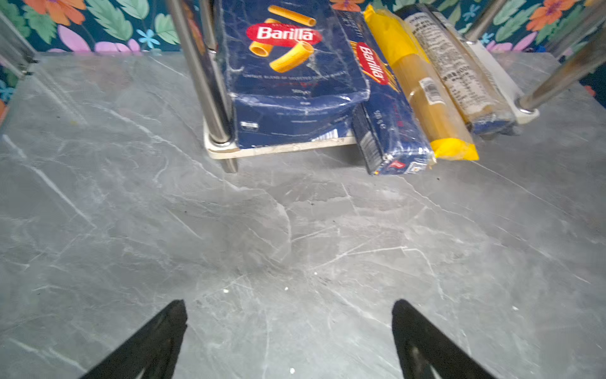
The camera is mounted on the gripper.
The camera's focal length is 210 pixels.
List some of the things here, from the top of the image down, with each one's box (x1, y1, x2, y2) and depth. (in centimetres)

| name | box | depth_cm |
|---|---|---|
| blue pasta box | [215, 0, 369, 148] | 22.2 |
| yellow pasta package | [364, 5, 478, 160] | 23.6 |
| blue pasta box | [337, 10, 435, 175] | 21.8 |

